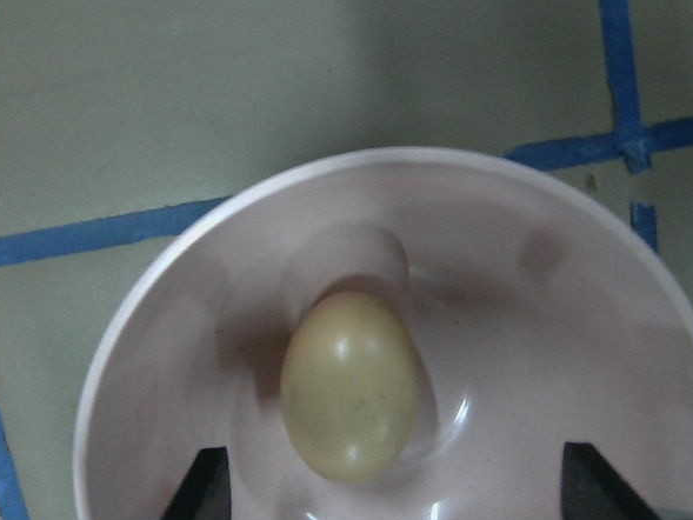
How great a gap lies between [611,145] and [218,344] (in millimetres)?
145

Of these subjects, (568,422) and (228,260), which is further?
(568,422)

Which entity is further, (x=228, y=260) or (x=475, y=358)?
(x=475, y=358)

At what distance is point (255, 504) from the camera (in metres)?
0.175

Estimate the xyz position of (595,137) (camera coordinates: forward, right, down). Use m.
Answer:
(0.185, 0.084, -0.042)

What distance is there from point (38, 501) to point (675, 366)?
209mm

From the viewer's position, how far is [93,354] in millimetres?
189

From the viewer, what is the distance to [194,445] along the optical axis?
0.533ft

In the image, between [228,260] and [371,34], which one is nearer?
[228,260]

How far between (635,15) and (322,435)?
16.8cm

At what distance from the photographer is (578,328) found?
149mm

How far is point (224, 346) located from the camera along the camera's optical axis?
0.554ft

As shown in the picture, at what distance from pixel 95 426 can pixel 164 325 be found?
2.7 centimetres

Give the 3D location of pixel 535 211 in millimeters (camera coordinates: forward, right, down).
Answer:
(125, 43, -11)

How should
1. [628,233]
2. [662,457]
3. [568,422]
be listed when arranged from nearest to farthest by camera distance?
[628,233] < [662,457] < [568,422]

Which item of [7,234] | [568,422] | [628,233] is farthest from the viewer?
[7,234]

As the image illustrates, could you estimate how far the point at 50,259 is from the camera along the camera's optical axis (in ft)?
0.603

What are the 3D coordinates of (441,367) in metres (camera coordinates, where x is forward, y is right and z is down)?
(0.184, 0.032, 0.036)

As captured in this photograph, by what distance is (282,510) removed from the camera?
17.9cm

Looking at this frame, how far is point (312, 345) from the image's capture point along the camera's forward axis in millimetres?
158

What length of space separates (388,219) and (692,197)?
0.374ft

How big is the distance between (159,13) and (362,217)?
96 millimetres

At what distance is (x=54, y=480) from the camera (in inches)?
7.65
